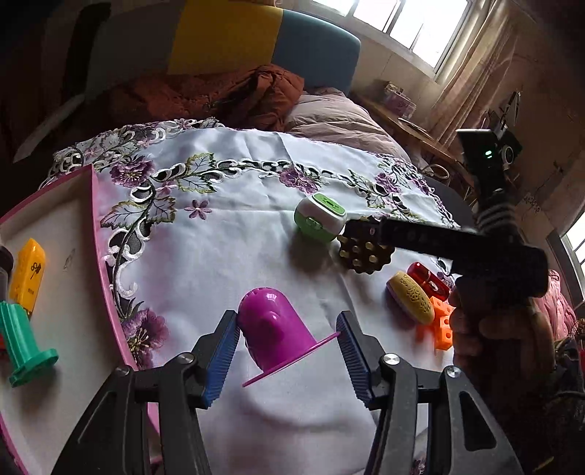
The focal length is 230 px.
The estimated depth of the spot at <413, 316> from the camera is 217 mm.
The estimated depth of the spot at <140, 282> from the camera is 167 mm.
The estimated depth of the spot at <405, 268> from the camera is 280 mm.
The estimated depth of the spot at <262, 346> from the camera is 95 mm.
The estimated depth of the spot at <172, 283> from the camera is 173 mm.
